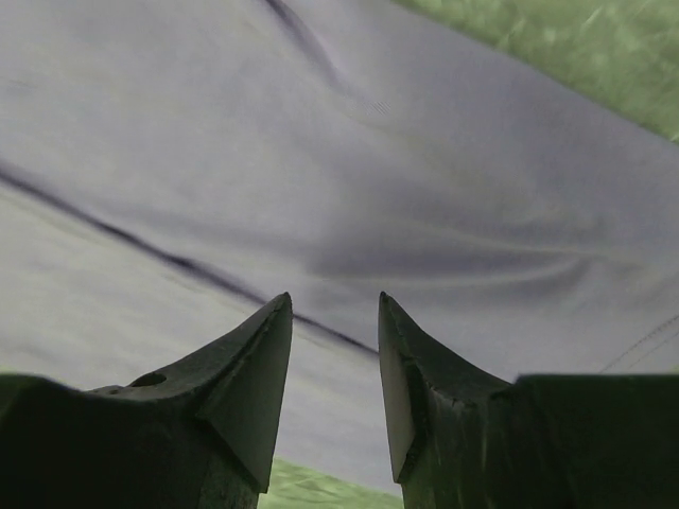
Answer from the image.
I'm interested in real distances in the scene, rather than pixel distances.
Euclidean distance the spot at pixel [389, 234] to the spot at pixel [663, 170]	9.5 centimeters
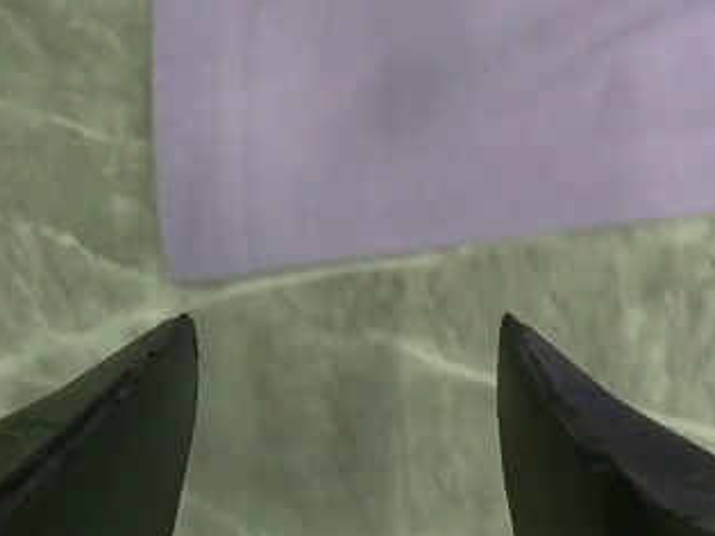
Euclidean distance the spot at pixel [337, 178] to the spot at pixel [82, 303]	6.2 centimeters
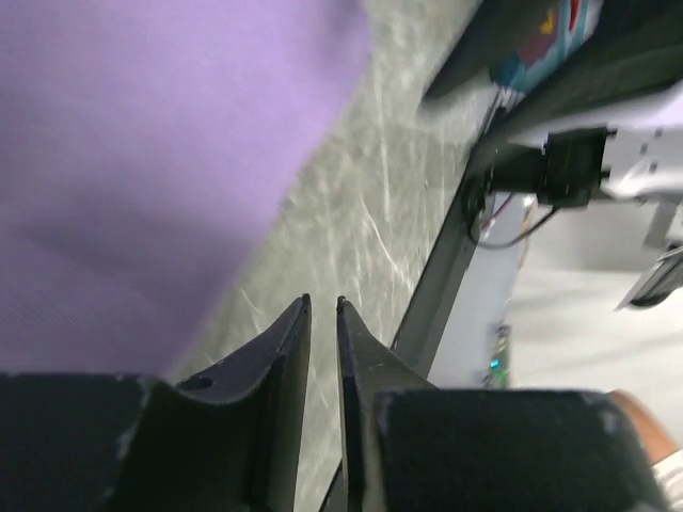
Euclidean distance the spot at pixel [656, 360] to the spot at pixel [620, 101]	137.7 centimeters
